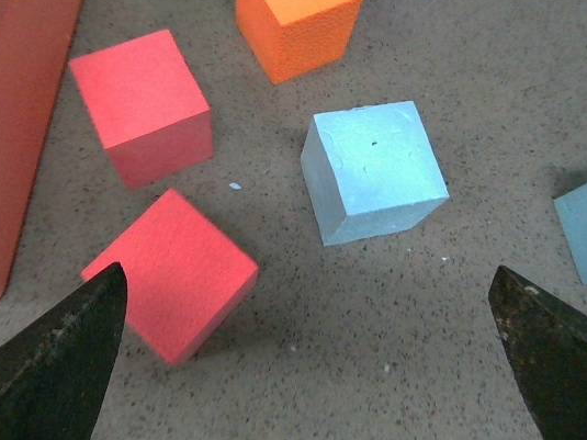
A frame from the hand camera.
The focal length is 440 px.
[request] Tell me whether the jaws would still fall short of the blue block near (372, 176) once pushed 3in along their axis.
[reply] yes
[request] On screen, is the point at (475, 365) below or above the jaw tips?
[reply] The point at (475, 365) appears below the jaw tips in the photo.
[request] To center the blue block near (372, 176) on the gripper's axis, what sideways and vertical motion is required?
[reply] Shift 4.6cm right and 3.5cm down.
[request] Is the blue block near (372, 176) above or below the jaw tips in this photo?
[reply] In the photo, the blue block near (372, 176) is above the jaw tips.
